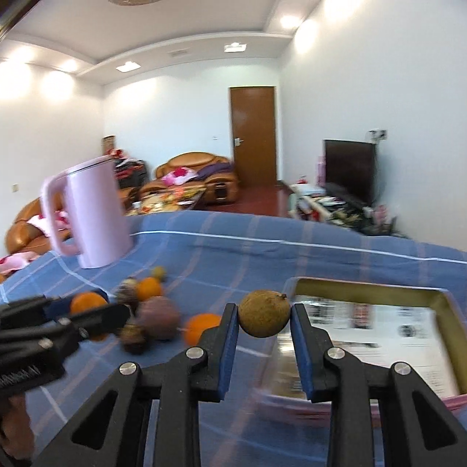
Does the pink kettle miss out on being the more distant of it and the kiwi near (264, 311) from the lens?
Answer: no
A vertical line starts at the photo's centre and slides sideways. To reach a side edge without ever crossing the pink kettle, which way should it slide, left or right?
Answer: right
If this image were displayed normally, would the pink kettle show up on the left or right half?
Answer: left
